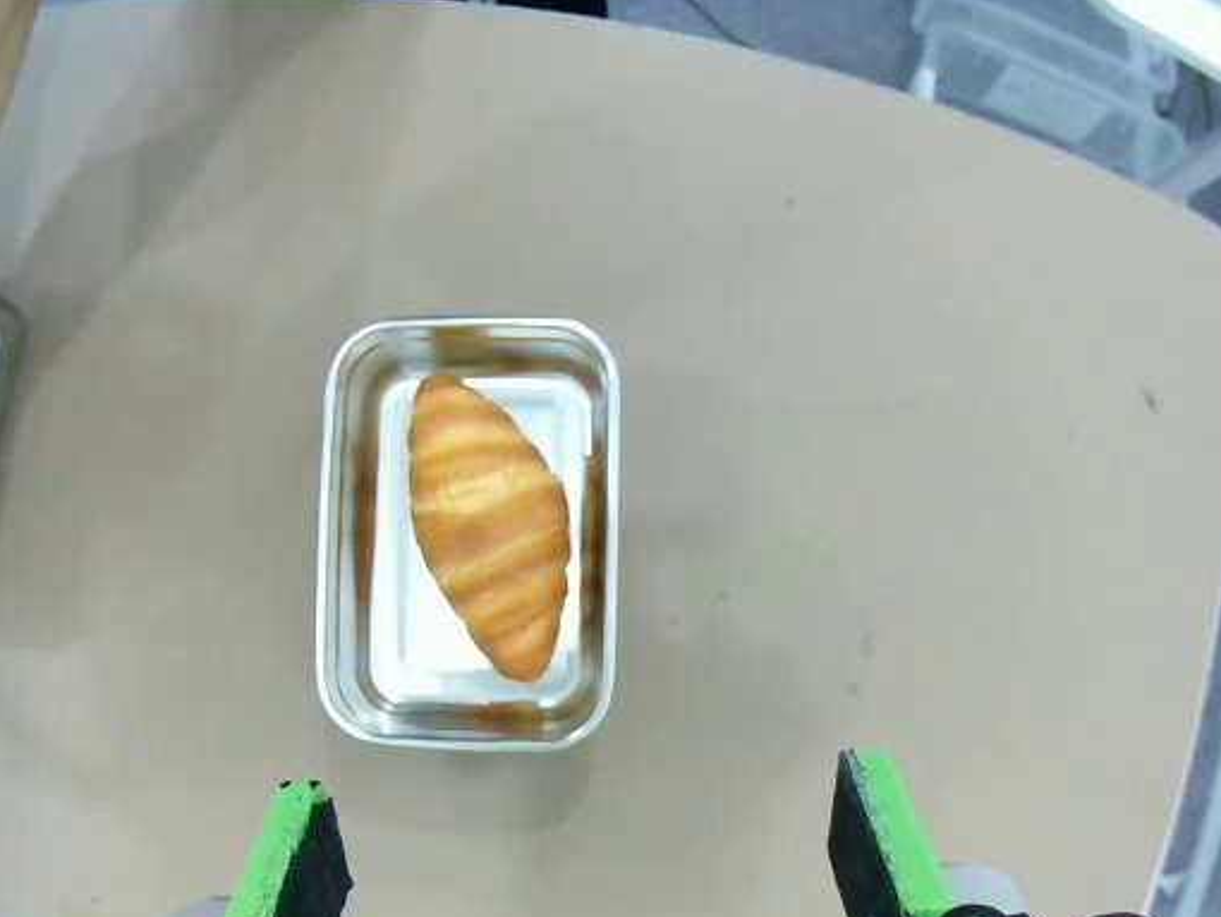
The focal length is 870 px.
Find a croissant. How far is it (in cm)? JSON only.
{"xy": [487, 501], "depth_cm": 36.6}
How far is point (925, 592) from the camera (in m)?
0.41
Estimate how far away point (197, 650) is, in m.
0.42
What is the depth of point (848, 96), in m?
0.42
